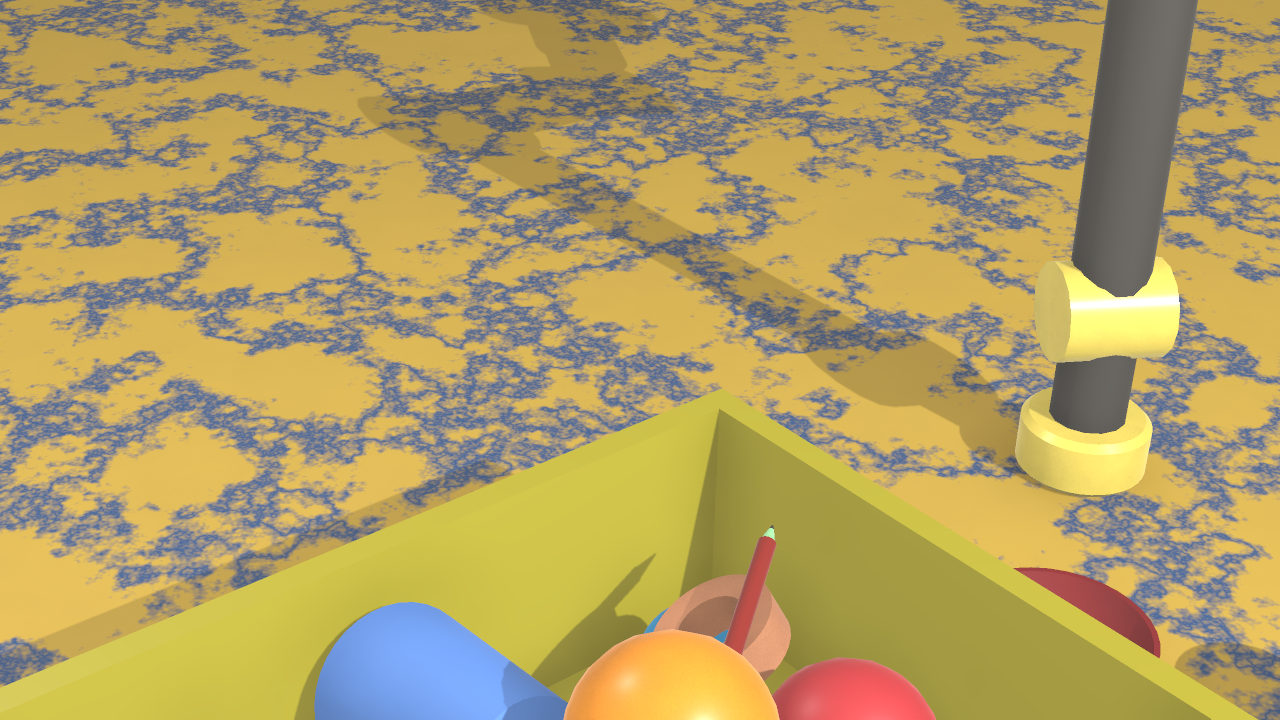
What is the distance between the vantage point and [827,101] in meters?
1.480

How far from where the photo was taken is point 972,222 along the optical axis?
1.269 meters

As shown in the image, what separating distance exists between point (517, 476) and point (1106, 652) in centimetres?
26.1

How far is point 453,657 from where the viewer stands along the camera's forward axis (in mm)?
666

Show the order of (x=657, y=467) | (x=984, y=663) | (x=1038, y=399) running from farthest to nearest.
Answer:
1. (x=1038, y=399)
2. (x=657, y=467)
3. (x=984, y=663)

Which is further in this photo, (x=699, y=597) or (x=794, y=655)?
(x=794, y=655)

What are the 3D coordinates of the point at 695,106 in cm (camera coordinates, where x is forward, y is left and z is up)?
(146.5, -4.8, 21.9)

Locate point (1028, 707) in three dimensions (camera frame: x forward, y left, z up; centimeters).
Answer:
(69.6, -15.9, -14.3)

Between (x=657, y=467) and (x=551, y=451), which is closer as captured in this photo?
(x=657, y=467)

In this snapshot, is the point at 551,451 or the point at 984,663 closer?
the point at 984,663

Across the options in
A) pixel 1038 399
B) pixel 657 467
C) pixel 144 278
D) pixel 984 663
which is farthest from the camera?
pixel 144 278

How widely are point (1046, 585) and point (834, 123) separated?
2.154 feet

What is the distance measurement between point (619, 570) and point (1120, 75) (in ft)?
1.160

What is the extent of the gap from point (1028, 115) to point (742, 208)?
0.323m

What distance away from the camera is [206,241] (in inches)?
48.17

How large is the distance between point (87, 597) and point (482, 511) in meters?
0.259

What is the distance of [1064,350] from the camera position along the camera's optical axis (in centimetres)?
91.4

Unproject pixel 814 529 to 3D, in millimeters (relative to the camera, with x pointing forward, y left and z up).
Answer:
(774, -80, -77)

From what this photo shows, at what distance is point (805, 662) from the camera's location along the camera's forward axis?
811mm

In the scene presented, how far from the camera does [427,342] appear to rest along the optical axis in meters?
1.099

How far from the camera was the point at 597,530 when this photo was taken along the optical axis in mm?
783

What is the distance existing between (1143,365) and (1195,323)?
7.6 centimetres

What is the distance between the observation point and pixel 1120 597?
0.844 m
